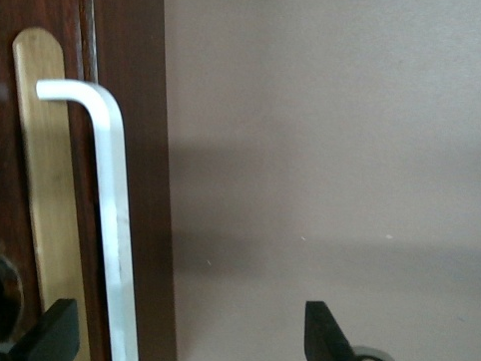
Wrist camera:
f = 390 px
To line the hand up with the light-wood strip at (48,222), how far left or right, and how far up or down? 5.9 cm to the left, 4.3 cm up
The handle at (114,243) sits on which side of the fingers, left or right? Left
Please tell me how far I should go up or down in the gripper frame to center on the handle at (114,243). 3.5 cm up
